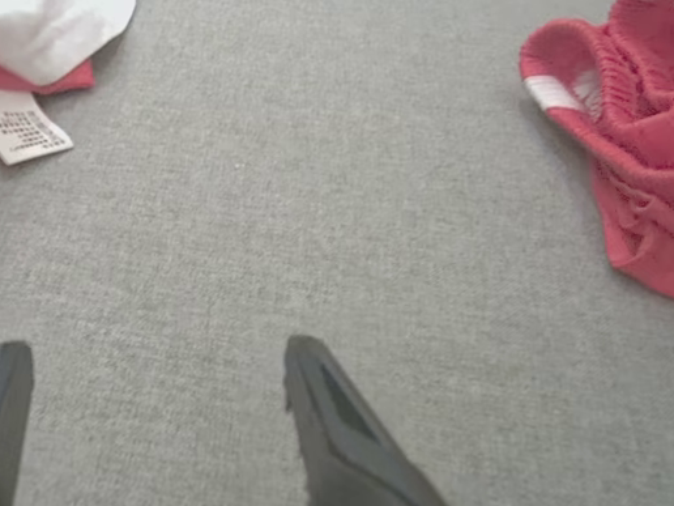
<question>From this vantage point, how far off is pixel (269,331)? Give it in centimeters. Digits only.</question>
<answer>17.1</answer>
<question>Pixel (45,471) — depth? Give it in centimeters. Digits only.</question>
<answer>13.1</answer>
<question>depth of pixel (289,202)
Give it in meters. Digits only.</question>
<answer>0.207</answer>
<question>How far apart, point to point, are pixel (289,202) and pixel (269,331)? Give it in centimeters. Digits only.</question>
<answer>5.1</answer>
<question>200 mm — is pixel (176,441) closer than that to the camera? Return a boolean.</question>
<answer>True</answer>
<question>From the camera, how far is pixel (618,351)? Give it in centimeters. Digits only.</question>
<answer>19.6</answer>
